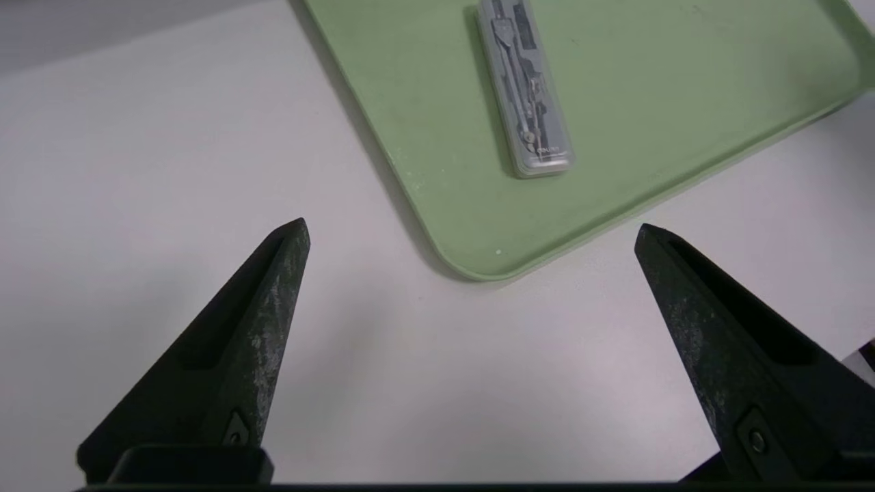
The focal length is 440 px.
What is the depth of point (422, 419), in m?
0.23
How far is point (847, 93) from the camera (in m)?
0.33
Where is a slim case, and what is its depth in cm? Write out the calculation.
Location: (526, 93)
Edge pixels: (495, 93), (551, 78)
Apparent span = sqrt((551 - 495)**2 + (93 - 78)**2) = 58 px
Actual span ~ 3.7 cm
Distance = focal length * actual span / apparent span = 440 * 3.7 / 58 = 28.1 cm
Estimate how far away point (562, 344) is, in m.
0.25
